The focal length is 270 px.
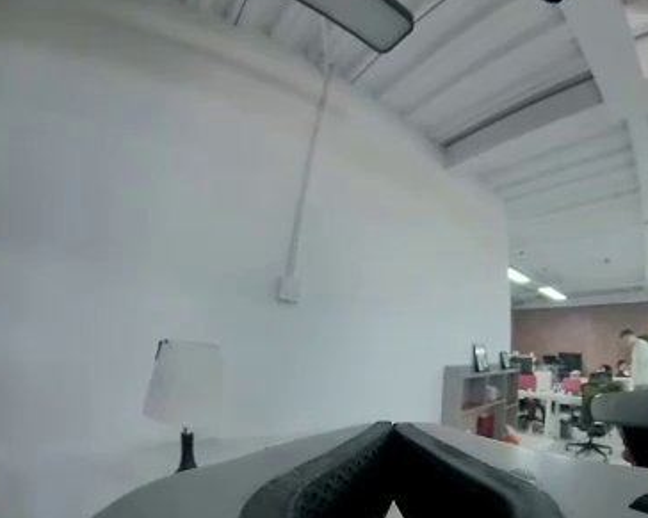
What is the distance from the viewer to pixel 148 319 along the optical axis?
2.831 ft

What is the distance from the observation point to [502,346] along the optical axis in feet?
5.910

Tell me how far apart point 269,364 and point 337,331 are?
32.7 cm

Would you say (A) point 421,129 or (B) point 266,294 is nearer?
(B) point 266,294

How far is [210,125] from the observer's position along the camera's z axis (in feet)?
3.546

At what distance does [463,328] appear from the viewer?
158.3 centimetres

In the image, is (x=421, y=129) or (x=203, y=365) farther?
(x=421, y=129)

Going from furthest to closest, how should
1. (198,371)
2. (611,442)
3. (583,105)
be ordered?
(611,442)
(583,105)
(198,371)

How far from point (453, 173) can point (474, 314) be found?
105.8 cm

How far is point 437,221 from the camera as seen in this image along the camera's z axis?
162.9cm

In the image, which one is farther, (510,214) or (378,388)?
(510,214)

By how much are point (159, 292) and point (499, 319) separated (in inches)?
86.72

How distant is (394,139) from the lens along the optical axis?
5.191ft

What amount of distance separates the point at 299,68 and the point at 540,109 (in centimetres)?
136.5

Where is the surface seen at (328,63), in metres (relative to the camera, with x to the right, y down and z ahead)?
(-0.019, -1.113, 1.398)

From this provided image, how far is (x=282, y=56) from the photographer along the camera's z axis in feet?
4.277

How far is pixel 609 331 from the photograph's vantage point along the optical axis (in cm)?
268.6

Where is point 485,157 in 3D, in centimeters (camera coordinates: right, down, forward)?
(103.6, -71.2, 155.3)

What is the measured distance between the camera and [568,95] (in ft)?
3.251

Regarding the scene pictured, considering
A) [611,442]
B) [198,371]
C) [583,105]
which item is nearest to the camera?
[198,371]

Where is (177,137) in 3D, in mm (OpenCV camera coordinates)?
(-585, -475, 1010)

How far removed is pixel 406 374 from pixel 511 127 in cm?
161.9

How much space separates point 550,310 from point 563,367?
100.1cm
